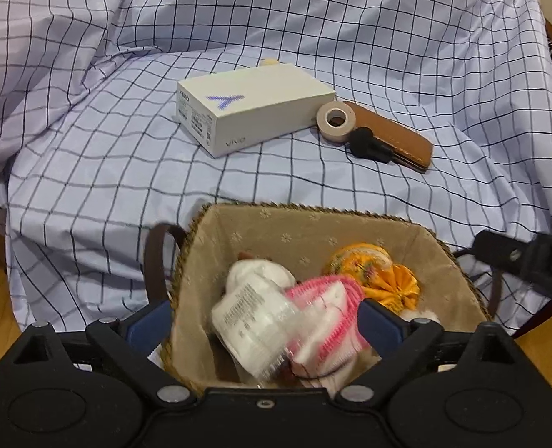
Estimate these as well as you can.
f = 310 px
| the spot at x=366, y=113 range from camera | 0.399 metres |
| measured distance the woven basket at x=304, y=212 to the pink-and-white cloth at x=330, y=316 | 0.106 metres |
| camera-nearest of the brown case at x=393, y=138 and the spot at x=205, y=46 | the brown case at x=393, y=138 |
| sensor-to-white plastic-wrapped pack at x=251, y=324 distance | 0.178 metres |
